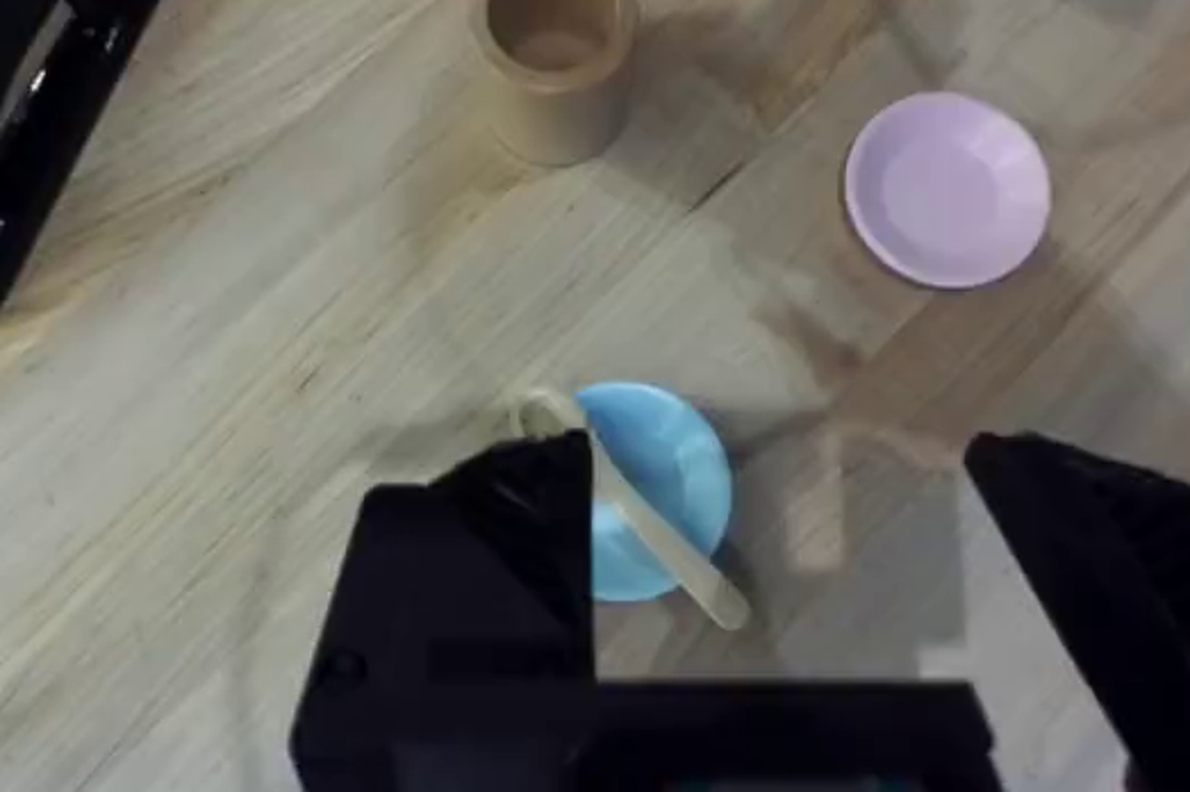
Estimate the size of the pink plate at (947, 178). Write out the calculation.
True size: about 7.8 cm
Opposite edges: (857, 145), (1040, 237)
Size in the image = sqrt((1040 - 857)^2 + (237 - 145)^2) = 205 px
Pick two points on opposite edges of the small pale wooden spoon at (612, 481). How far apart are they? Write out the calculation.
True size: about 10.8 cm
Opposite edges: (522, 396), (749, 610)
Size in the image = sqrt((749 - 522)^2 + (610 - 396)^2) = 312 px
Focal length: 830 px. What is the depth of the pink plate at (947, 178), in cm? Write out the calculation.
Distance from the camera = focal length * true size / size in the image = 830 * 7.8 / 205 = 31.6 cm
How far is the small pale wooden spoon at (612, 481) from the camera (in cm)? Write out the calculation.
Distance from the camera = focal length * true size / size in the image = 830 * 10.8 / 312 = 28.7 cm
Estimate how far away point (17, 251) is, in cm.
31.2
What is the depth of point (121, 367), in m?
0.313
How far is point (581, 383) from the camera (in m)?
0.316
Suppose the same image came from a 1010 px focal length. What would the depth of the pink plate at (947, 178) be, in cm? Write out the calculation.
Distance from the camera = focal length * true size / size in the image = 1010 * 7.8 / 205 = 38.4 cm
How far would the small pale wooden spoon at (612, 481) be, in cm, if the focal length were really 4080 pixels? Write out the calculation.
Distance from the camera = focal length * true size / size in the image = 4080 * 10.8 / 312 = 141.2 cm
